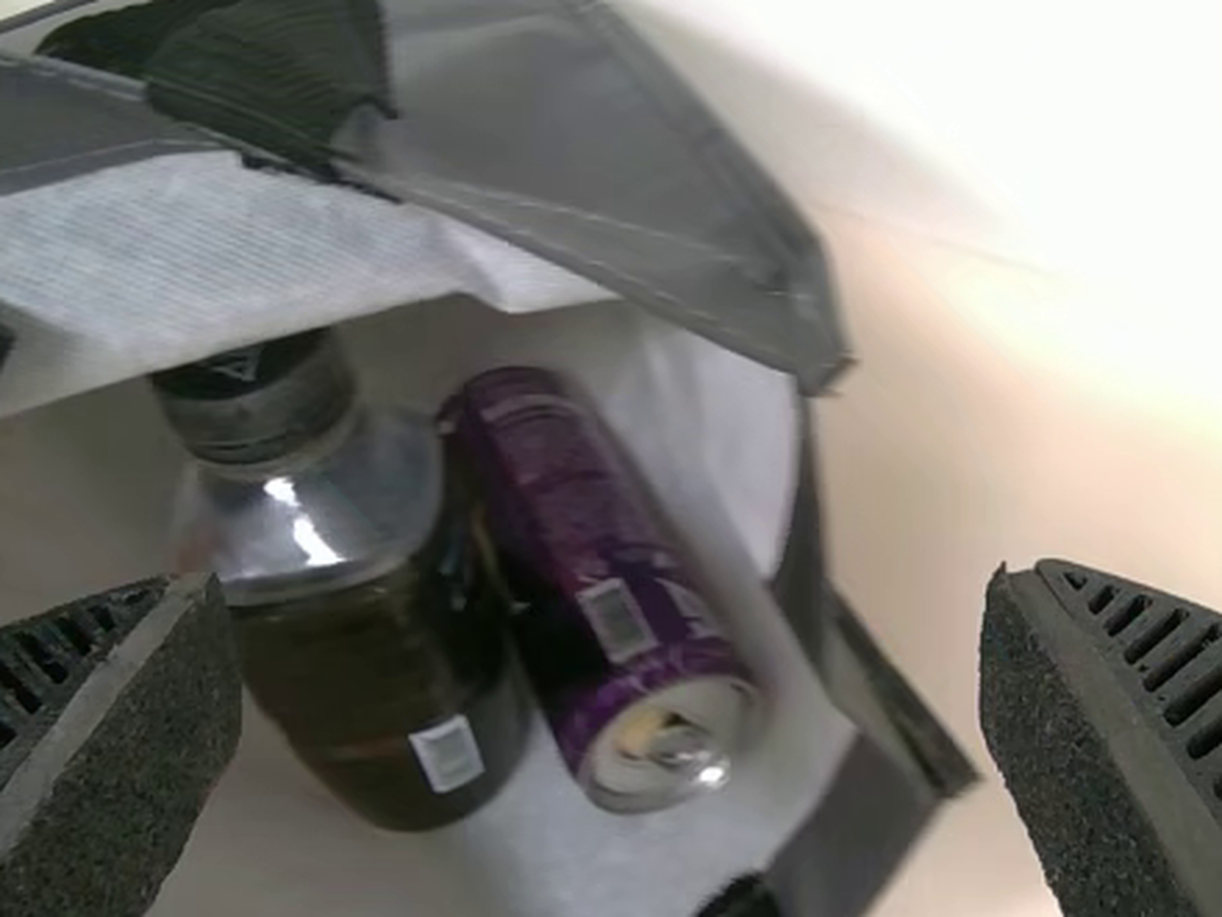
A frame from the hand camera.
Verify: width of the purple can > 39 mm?
yep
Checking: how far is the purple can from my camera right now? Answer in a sentence.
I'd estimate 278 mm.
